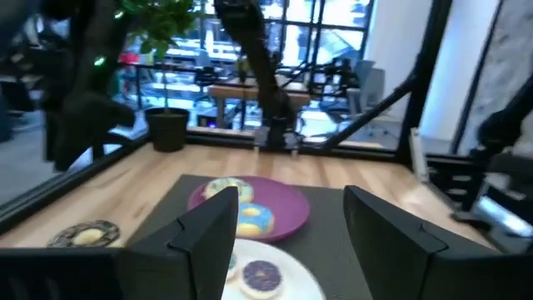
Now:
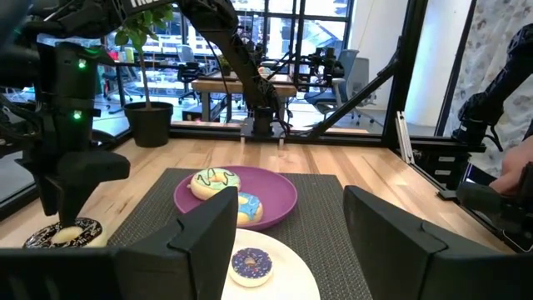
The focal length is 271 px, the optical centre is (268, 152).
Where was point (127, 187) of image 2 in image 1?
[143, 191]
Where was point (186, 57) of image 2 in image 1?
[202, 61]
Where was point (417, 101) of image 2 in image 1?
[433, 116]
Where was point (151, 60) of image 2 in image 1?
[169, 63]
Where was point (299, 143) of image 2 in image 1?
[312, 155]
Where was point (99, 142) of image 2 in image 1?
[118, 145]
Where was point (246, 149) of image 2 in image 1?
[260, 159]
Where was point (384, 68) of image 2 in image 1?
[401, 84]
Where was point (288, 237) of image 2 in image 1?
[299, 252]
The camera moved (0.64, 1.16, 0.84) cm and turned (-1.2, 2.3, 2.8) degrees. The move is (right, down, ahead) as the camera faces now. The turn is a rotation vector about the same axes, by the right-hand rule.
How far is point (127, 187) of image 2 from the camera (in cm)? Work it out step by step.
In image 1: (143, 191)
Lens distortion: small
Corrected for the turn = (143, 191) rotated by (1.2, -2.3, -2.8) degrees = (132, 192)
Disparity in x = 132 - 127 = 5 px, too small to triangulate
Estimated depth ≈ 48.7 cm
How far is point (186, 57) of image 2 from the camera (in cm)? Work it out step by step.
In image 1: (202, 61)
Lens distortion: small
Corrected for the turn = (202, 61) rotated by (1.2, -2.3, -2.8) degrees = (185, 57)
Disparity in x = 185 - 186 = -1 px, too small to triangulate
Estimated depth ≈ 363.5 cm
